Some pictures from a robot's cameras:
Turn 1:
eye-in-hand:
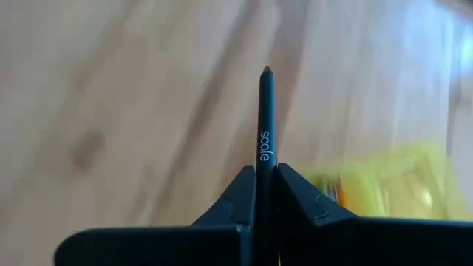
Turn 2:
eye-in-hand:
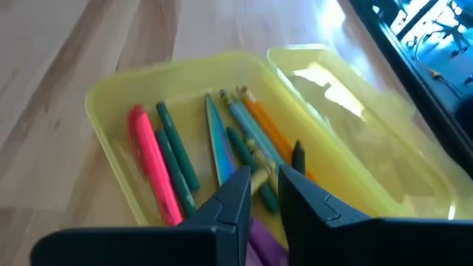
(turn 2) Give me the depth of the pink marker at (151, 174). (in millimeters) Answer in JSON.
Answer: {"result_mm": 152}
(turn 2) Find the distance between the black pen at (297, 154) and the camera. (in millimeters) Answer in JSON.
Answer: {"result_mm": 184}
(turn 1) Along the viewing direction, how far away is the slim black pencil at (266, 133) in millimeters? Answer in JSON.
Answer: {"result_mm": 109}
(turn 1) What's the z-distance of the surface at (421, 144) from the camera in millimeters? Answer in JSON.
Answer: {"result_mm": 294}
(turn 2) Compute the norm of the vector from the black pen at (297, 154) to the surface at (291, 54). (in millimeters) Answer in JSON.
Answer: {"result_mm": 166}
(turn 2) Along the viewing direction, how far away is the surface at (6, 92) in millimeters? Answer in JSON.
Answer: {"result_mm": 162}
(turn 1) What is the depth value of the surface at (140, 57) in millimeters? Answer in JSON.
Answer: {"result_mm": 214}
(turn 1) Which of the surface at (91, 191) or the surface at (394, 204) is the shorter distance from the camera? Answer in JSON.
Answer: {"result": "surface at (91, 191)"}
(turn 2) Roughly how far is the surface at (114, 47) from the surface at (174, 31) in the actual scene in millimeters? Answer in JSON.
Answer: {"result_mm": 66}
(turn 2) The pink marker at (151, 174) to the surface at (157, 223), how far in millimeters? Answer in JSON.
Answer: {"result_mm": 30}
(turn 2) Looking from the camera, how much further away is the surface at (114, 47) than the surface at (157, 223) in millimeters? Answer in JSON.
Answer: {"result_mm": 73}
